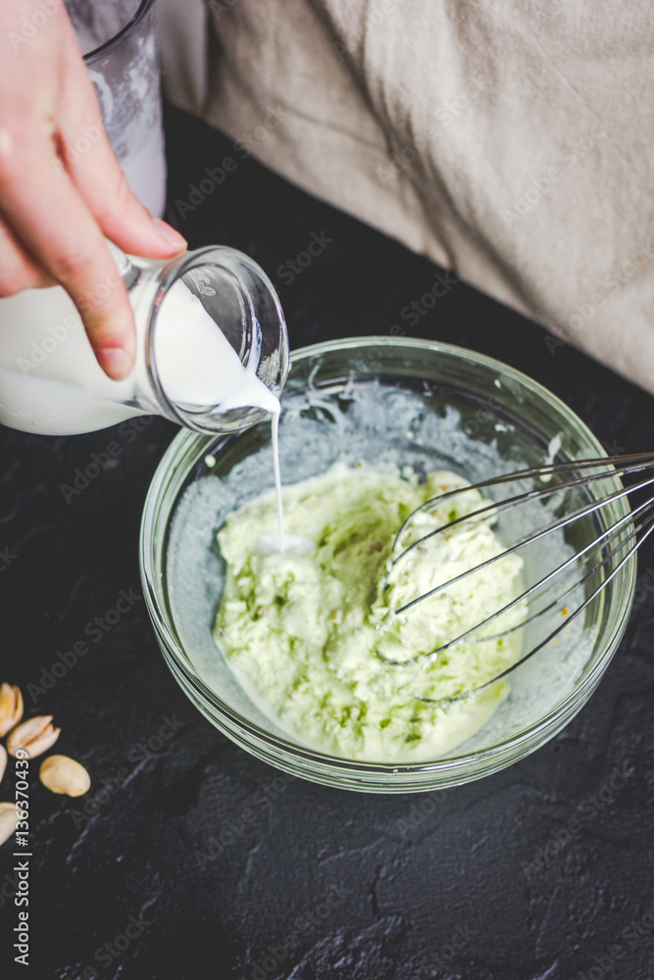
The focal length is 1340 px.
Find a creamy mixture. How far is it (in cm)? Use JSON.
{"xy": [353, 615], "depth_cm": 55.5}
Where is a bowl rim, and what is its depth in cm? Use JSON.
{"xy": [316, 755], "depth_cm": 51.1}
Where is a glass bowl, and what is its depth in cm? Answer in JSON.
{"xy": [383, 431], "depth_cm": 63.9}
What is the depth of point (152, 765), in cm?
57.6
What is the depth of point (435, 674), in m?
0.558
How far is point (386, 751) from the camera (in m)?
0.547
